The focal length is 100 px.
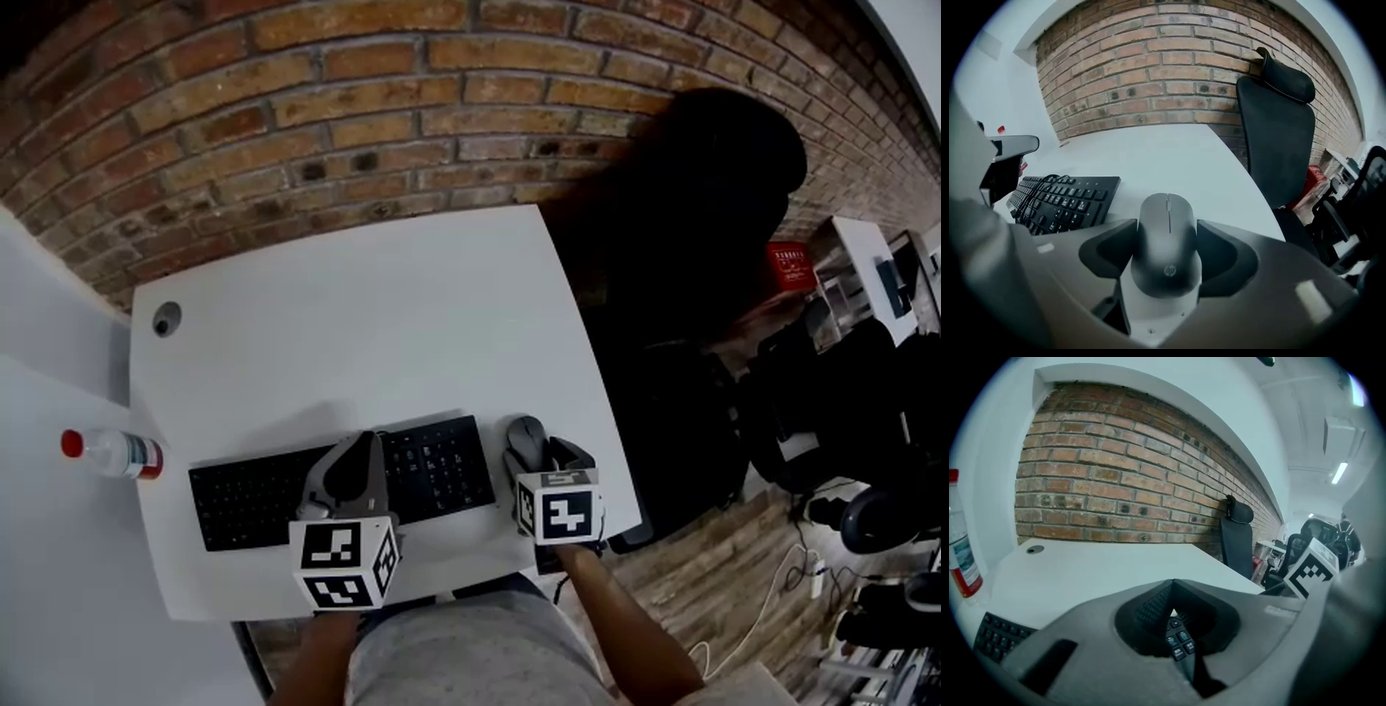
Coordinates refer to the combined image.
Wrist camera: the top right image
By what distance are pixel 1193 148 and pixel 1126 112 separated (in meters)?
0.344

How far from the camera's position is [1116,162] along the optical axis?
0.762ft

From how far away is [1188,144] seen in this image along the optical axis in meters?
0.273

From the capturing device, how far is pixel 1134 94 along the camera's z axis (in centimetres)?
35.0

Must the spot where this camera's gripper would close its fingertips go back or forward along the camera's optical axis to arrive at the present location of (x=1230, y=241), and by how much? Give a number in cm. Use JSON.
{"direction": "back", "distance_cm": 6.0}

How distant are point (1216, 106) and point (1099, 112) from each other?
519 millimetres

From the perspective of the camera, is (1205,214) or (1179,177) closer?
(1205,214)

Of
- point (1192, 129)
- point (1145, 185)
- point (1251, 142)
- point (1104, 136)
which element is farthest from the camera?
point (1104, 136)

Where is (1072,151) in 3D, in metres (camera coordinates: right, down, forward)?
(-0.377, -0.084, 0.323)

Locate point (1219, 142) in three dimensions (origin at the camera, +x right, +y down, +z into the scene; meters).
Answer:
(0.151, -0.085, 0.276)

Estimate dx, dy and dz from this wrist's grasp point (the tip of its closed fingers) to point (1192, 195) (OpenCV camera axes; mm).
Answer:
(46, -18, 45)

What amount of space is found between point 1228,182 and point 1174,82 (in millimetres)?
397

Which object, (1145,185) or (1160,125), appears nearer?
(1145,185)

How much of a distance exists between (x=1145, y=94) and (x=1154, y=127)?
14.1 cm

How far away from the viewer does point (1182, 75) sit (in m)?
0.300

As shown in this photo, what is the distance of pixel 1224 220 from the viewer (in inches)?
4.58

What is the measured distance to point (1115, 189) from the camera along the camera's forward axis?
13.5 centimetres

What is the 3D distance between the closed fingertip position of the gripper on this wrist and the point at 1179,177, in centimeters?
9.2

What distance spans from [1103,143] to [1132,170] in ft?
0.709

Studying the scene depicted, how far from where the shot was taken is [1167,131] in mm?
362

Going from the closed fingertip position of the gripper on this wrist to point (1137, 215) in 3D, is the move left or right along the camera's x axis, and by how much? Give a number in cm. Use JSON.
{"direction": "left", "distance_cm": 3.2}

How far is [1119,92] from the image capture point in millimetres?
342

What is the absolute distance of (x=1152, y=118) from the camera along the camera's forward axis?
41.5 centimetres

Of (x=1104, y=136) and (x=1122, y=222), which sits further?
(x=1104, y=136)

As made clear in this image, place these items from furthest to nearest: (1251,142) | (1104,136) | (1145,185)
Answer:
(1104,136) → (1251,142) → (1145,185)

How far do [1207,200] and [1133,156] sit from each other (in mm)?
192

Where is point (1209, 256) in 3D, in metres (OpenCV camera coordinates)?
(0.032, 0.065, 0.063)
